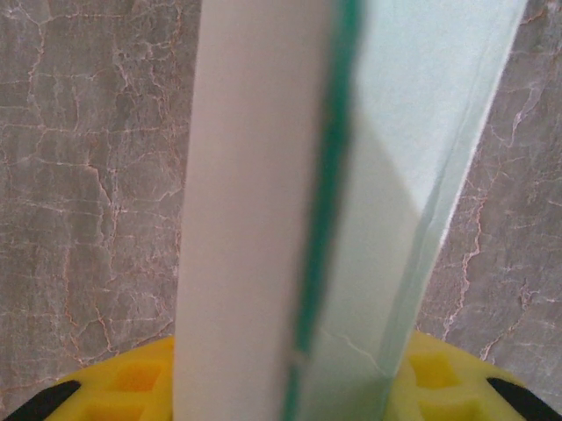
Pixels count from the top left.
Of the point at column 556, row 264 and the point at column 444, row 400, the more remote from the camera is the point at column 556, row 264.
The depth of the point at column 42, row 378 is 18.1 centimeters.
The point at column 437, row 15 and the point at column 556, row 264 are 17.2 centimeters apart.
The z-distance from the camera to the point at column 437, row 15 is 4.9 centimeters.
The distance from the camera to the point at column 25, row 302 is 16.9 centimeters.
